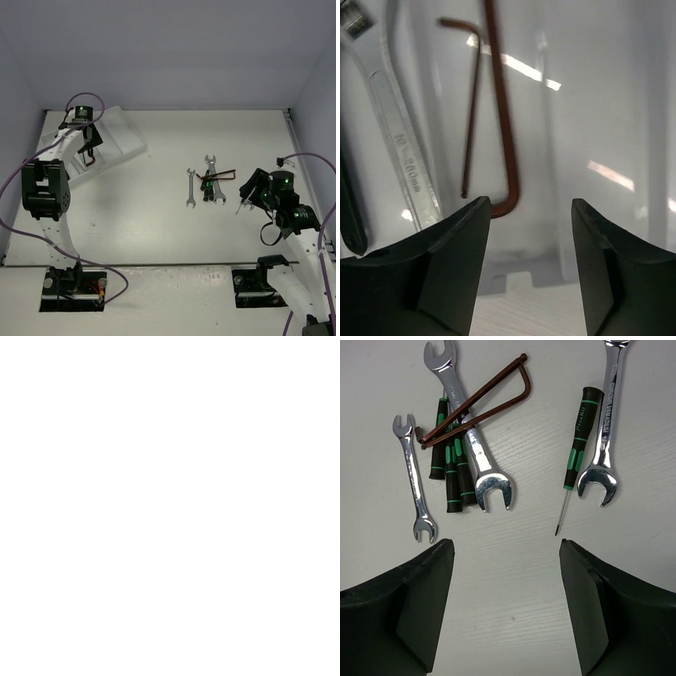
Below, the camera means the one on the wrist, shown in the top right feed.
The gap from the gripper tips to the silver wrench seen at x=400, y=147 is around 11.3 cm.
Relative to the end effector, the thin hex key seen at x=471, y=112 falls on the left.
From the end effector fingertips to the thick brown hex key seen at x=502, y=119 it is 7.6 cm.
